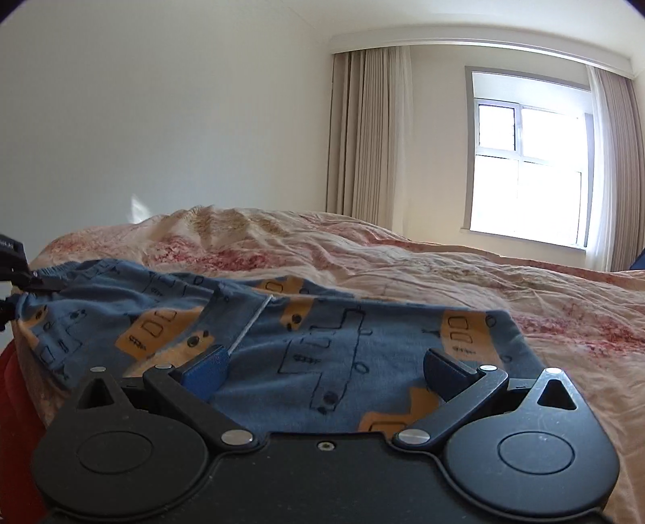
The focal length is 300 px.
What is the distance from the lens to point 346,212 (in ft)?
9.57

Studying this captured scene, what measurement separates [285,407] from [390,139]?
112.83 inches

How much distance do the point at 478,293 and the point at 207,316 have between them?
0.965 feet

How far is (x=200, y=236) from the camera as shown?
1.782 ft

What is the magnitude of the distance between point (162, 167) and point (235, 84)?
80.5 cm

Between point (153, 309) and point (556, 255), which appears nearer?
point (153, 309)

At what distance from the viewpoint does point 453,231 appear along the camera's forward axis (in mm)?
2607

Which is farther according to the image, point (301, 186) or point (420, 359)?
point (301, 186)

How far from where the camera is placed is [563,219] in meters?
2.60

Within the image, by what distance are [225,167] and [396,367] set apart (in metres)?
1.91

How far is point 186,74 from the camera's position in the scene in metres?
1.29

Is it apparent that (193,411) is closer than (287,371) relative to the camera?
Yes

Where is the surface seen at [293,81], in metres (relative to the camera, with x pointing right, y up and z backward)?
(-0.278, 1.671, -2.163)

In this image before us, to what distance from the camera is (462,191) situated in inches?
98.69

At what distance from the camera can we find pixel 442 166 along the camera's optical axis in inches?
100.15

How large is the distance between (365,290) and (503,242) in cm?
262.7

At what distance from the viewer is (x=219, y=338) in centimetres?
16.6

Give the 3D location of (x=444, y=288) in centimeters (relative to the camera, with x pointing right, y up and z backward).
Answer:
(13.6, -1.2, -32.9)

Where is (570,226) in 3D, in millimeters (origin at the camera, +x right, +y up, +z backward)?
(2791, 589, -2573)

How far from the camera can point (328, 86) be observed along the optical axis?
104.82 inches

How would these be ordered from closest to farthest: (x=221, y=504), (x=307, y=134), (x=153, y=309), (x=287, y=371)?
(x=221, y=504) < (x=287, y=371) < (x=153, y=309) < (x=307, y=134)

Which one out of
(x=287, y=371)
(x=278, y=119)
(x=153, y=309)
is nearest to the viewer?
(x=287, y=371)

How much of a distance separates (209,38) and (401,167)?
1.96 m
